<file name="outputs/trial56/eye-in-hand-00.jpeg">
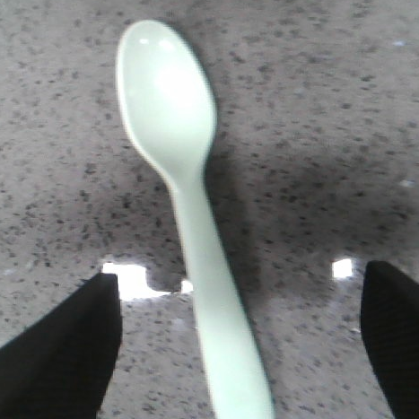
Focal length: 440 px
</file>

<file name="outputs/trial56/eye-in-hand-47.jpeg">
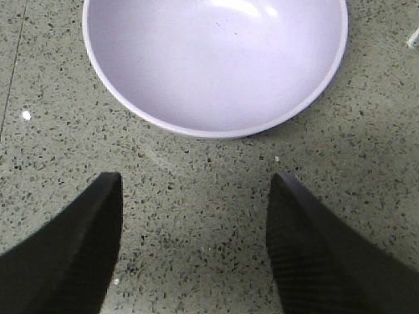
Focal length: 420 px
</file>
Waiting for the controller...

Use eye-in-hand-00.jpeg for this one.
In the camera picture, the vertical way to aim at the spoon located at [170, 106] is up.
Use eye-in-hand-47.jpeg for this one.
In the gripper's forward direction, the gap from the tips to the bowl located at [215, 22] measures 6.4 inches.
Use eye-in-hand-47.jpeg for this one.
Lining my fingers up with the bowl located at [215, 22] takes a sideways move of 0.5 inches right.
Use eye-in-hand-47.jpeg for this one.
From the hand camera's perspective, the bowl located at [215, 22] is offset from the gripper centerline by 0.9 inches up.
